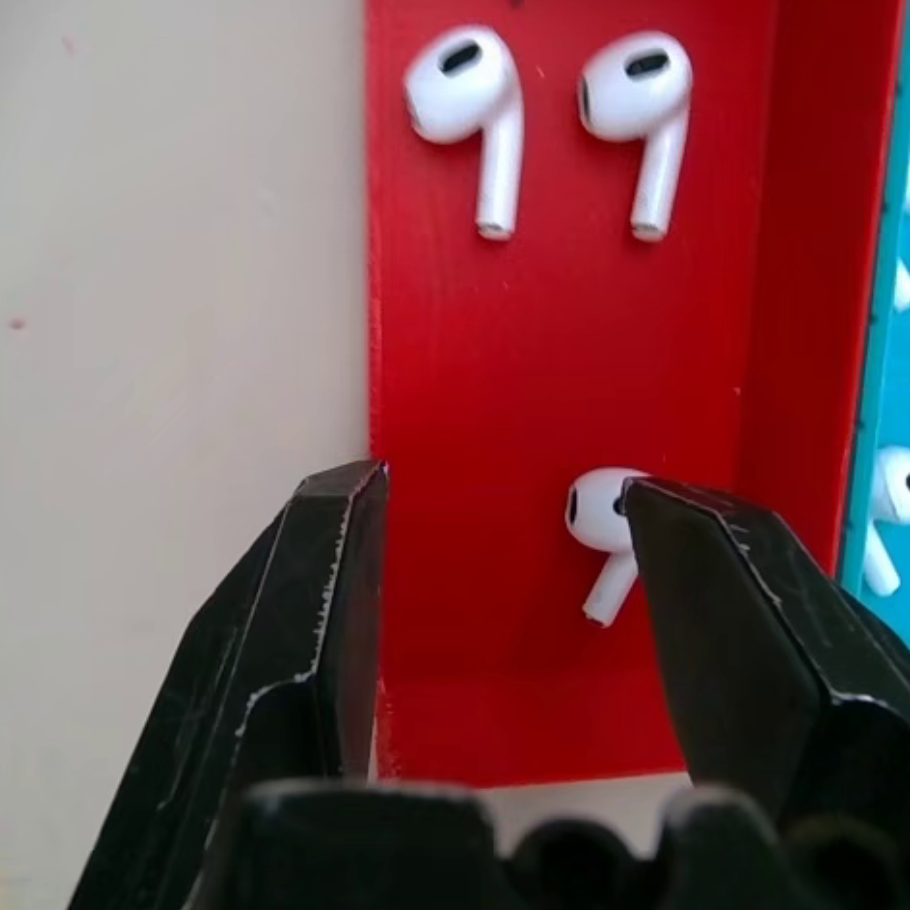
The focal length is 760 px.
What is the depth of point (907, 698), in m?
0.061
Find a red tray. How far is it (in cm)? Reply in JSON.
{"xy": [571, 347], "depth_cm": 13.7}
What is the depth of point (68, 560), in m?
0.135
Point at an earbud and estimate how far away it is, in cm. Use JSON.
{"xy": [637, 83], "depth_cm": 11.8}
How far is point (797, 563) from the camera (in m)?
0.072
